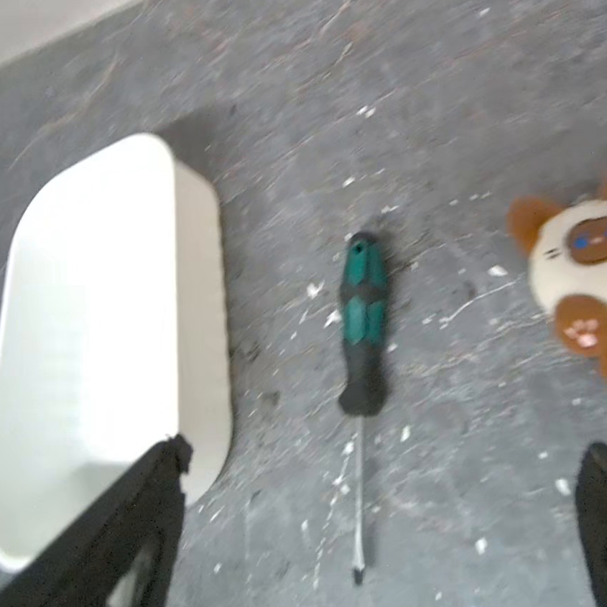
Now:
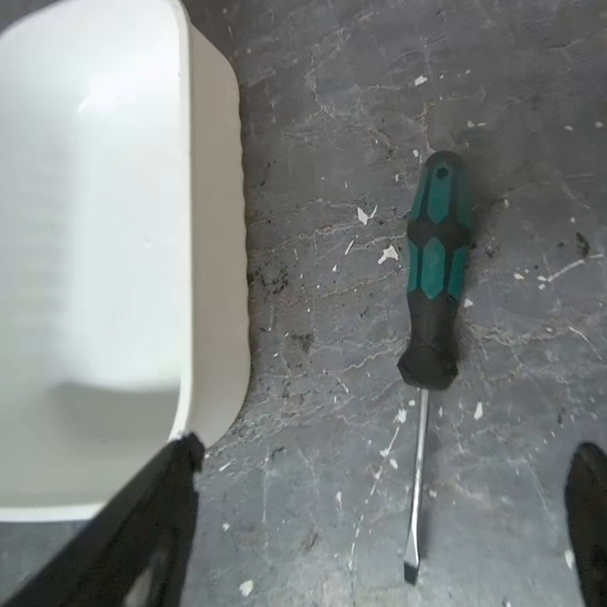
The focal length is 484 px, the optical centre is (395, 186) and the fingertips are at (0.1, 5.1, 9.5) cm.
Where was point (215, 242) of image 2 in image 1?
[198, 321]
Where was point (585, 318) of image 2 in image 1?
[476, 346]
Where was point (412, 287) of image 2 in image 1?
[344, 338]
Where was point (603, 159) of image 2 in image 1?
[479, 222]
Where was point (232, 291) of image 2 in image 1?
[213, 360]
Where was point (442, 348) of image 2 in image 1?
[369, 384]
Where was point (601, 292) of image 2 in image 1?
[486, 324]
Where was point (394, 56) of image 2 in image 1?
[329, 166]
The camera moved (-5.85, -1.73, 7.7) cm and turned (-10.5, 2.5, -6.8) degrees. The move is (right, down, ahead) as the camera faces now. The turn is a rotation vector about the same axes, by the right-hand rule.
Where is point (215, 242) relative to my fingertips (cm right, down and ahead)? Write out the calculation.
Same point in image 1: (198, 321)
Lens distortion: small
Without the rotation = (198, 321) rotated by (10.5, -2.5, 6.8) degrees = (170, 206)
Disparity in x = 170 − 215 = -45 px
Pixels from centre = 170 − 395 = -225 px
Depth = (focal length × move right − pixels from centre × move ahead) / disparity = (484 × (-5.85) − (-225) × 7.7) / (-45) = (-2831.4 − (-1732.5)) / (-45) = -1098.9 / (-45) = 24.4 cm
Right of the camera ≈ -9.0 cm
Down from the camera ≈ 2.6 cm
From the fingertips = (right, down, depth) − fingertips = (-9.0, 2.6, 24.4) − (0.1, 5.1, 9.5) = (-9.1, -2.5, 14.9) cm
Between the fingers? no
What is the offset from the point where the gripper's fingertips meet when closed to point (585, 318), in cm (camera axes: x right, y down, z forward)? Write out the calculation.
Same point in image 1: (476, 346)
Lens distortion: small
Without the rotation = (476, 346) rotated by (10.5, -2.5, 6.8) degrees = (438, 259)
Disparity in x = 438 − 585 = -147 px
Pixels from centre = 438 − 395 = 43 px
Depth = (focal length × move right − pixels from centre × move ahead) / disparity = (484 × (-5.85) − 43 × 7.7) / (-147) = (-2831.4 − 331.1) / (-147) = -3162.5 / (-147) = 21.5 cm
Right of the camera ≈ 8.5 cm
Down from the camera ≈ 5.5 cm
From the fingertips = (right, down, depth) − fingertips = (8.5, 5.5, 21.5) − (0.1, 5.1, 9.5) = (8.4, 0.4, 12.0) cm
Between the fingers? no
